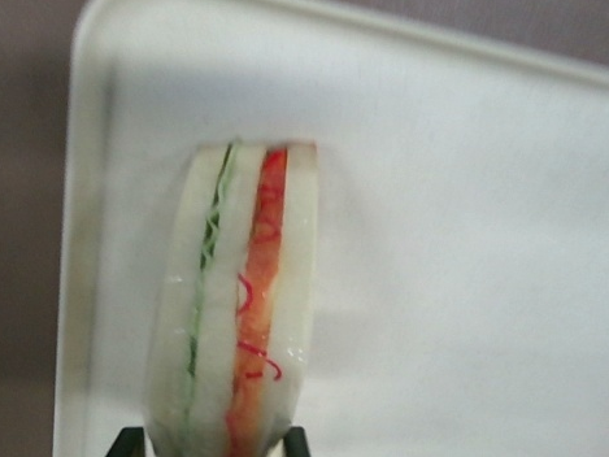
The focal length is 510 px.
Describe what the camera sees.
A wrapped-looking sandwich with pale bread and green and red fillings is in a white tray, left of the middle. Dark gripper tips show at the bottom edge, on either side of its lower end. The rest of the tray in view looks empty, and a brownish-grey surface shows beyond its rim.
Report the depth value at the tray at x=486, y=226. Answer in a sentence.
The tray at x=486, y=226 lies at roughly 20.8 centimetres from the camera.
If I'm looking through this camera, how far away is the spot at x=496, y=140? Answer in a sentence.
Seen from the camera, the spot at x=496, y=140 lies at a depth of 19.9 centimetres.
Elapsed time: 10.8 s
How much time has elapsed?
10.8 seconds have elapsed.
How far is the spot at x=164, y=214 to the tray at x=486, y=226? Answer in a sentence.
The vector from the spot at x=164, y=214 to the tray at x=486, y=226 has a length of 13.1 centimetres.
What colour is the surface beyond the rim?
Brownish grey
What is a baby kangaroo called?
A joey
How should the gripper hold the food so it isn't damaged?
Gently, without squeezing hard
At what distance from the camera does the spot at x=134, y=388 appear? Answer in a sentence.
The z-distance from the camera to the spot at x=134, y=388 is 22.7 centimetres.
